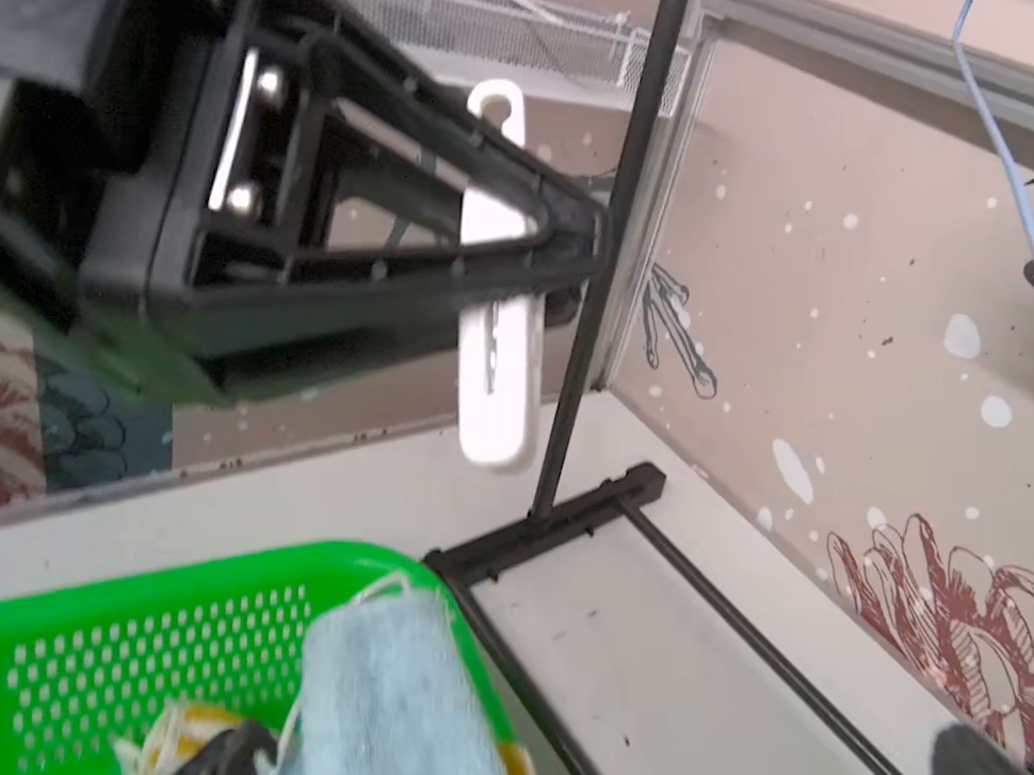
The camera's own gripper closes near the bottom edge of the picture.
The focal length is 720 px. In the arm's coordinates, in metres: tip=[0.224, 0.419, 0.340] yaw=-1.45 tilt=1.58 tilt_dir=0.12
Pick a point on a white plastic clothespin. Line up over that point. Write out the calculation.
White plastic clothespin: at (498, 327)
Spot straight below the gripper: below the image
Error right in the image ≈ -0.027 m
Error up in the image ≈ 0.066 m
Image right, in the arm's axes = (cos(yaw), sin(yaw)) = (cos(-1.45), sin(-1.45)) = (0.121, -0.993)
Image up, in the arm's axes = (-sin(yaw), cos(yaw)) = (0.993, 0.121)
Move = error right × image right + error up × image up = -0.027 × (0.121, -0.993) + 0.066 × (0.993, 0.121) = (0.062, 0.035) m
New position = tip + move = (0.224, 0.419) + (0.062, 0.035) = (0.286, 0.454) m
Length of the move = √(0.062² + 0.035²) = 0.071 m
Already lined up (within 0.02 m)? 0.071 ≥ 0.02, so no
